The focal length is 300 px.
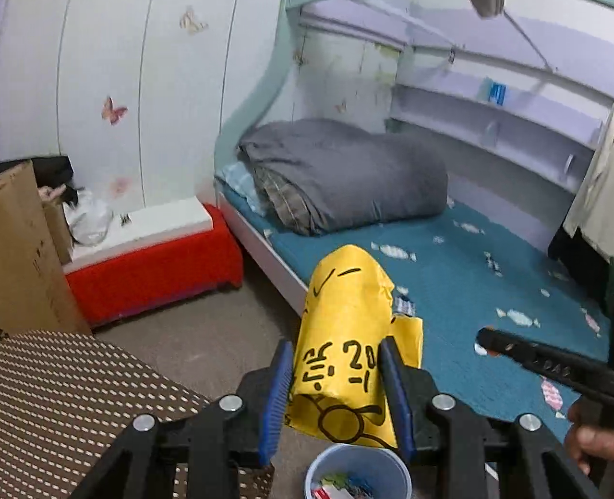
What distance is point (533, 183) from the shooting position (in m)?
1.146

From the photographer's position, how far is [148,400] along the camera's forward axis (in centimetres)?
22.8

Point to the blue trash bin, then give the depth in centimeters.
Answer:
(356, 492), 63.6 centimeters

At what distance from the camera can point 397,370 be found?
89 mm

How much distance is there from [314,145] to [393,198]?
408mm

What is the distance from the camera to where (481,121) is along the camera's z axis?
4.196ft

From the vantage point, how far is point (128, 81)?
954mm

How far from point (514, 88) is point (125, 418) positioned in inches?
71.39

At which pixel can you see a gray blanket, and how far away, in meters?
(346, 174), 1.054 meters

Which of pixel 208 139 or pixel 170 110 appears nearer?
pixel 170 110

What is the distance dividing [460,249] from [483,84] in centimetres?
95.1

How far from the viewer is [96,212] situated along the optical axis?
99.9cm

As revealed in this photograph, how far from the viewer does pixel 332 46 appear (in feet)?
4.434

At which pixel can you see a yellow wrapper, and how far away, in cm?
(351,335), 11.0 cm

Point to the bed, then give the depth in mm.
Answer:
(476,278), 929 mm

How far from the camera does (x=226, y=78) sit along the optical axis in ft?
3.919

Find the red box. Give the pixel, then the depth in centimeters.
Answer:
(155, 268), 110.0 centimeters

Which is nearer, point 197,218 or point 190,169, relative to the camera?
point 197,218

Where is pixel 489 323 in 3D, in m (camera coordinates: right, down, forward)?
(0.542, 0.214, 0.735)

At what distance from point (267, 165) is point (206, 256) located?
0.460 meters

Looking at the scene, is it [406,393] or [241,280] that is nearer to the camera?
[406,393]

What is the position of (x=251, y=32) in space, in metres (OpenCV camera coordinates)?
(-0.293, -1.043, 1.116)
